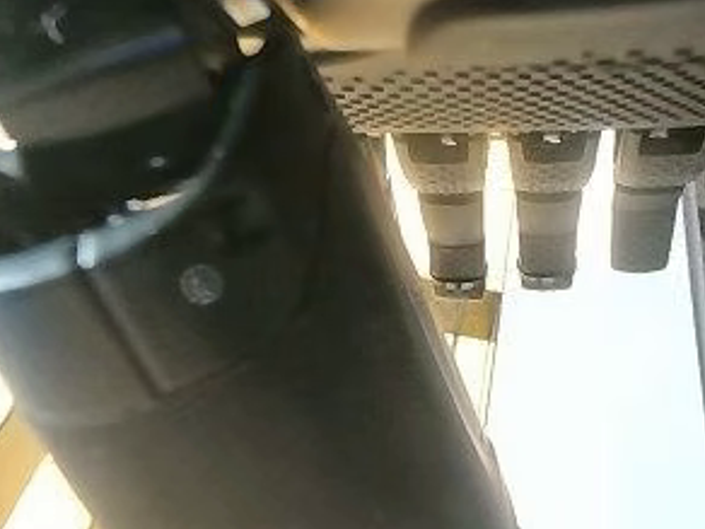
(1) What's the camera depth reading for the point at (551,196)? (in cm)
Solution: about 15.1 centimeters
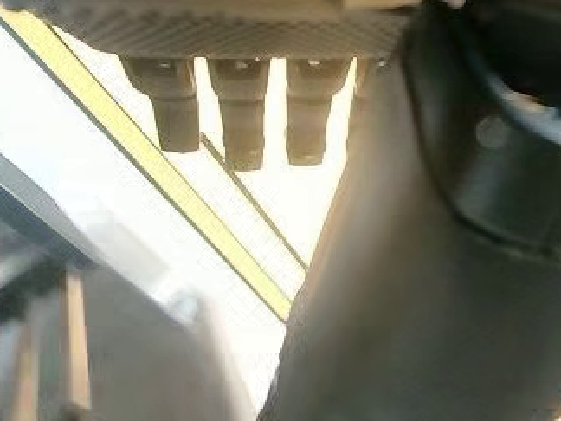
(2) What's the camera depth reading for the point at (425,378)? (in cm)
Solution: about 6.3 centimeters
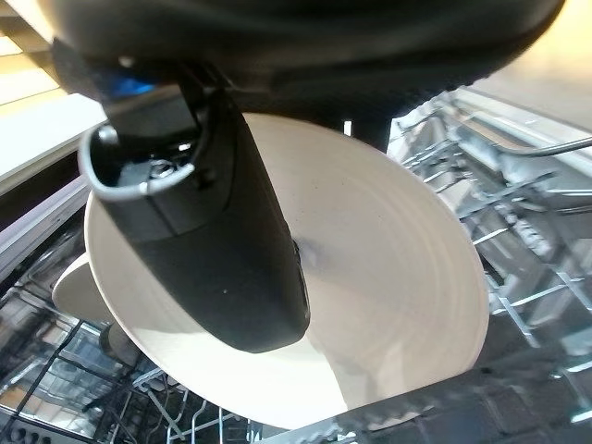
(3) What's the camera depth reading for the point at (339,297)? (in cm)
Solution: about 15.5 centimeters
